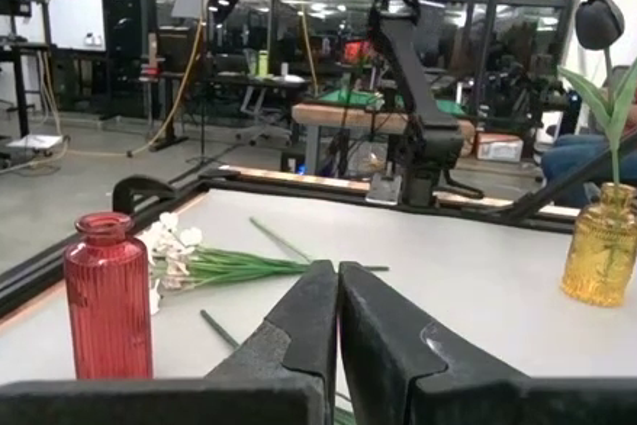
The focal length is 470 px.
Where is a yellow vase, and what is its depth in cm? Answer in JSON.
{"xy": [608, 225], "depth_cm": 49.3}
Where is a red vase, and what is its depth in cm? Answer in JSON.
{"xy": [108, 258], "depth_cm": 28.8}
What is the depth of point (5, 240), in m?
2.603
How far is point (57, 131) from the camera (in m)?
4.904
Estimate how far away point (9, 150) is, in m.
3.869
